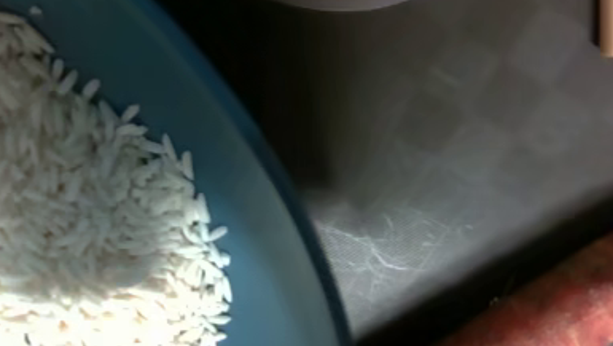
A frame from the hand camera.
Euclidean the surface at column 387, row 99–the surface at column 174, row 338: 7.1 cm
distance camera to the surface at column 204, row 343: 11.6 cm
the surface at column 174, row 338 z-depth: 11.5 cm
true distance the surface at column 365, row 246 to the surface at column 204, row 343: 4.4 cm
